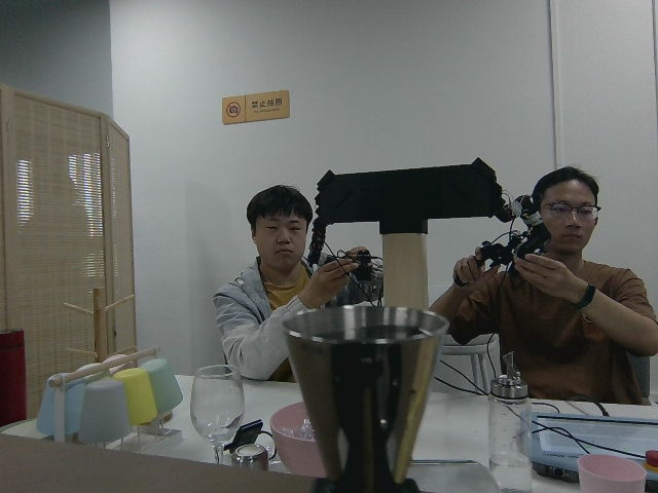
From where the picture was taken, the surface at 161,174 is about 2.75 m away.
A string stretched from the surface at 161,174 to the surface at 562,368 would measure 2.27 m.
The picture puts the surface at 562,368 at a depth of 1.37 m.
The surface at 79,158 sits 1.82 m from the camera.
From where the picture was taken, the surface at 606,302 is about 1.14 m away.
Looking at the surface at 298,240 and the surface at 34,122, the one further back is the surface at 34,122.
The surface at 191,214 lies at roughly 2.69 m from the camera.
